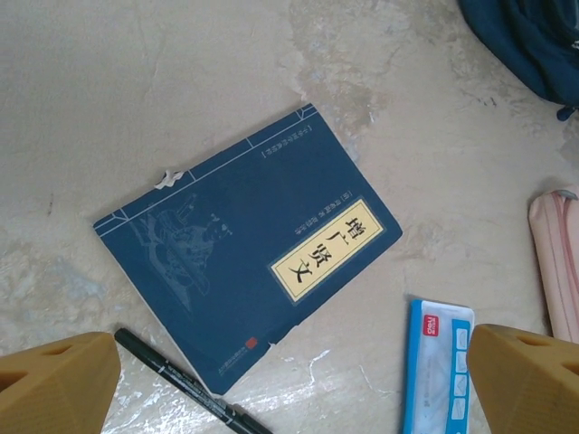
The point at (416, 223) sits 32.8 centimeters from the camera.
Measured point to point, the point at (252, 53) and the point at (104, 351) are 24.8 centimeters apart.
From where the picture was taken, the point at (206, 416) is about 23.1 centimeters away.
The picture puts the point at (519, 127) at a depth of 41.6 centimeters.
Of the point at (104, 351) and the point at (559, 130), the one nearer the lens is the point at (104, 351).
